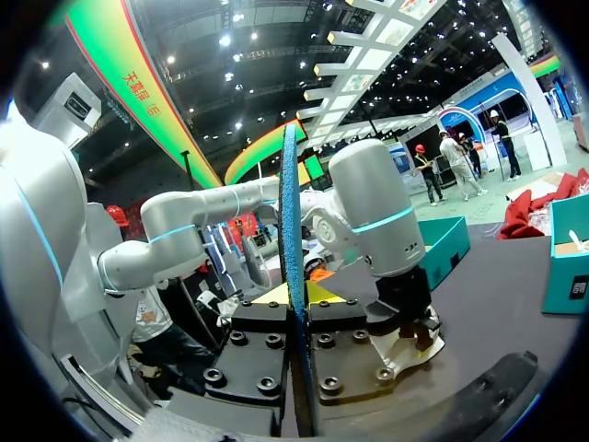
[request] Camera-to-pixel (314, 58) range? In feet, please.
[reply] 16.4
[request] How far does pixel (150, 178) sit from pixel (314, 58)? In feet, please.
[reply] 23.8
[request] Where along the depth axis is pixel (432, 354), counting from the camera? In feet, please.
[reply] 0.8
[request] Farther one, pixel (403, 89) or pixel (150, 178)?
[reply] pixel (403, 89)
[request] Pixel (426, 352) and pixel (305, 51): which of them is farther from the lens?
[reply] pixel (305, 51)
[request] Depth estimate for pixel (417, 344), please. In feet, please.
[reply] 0.8
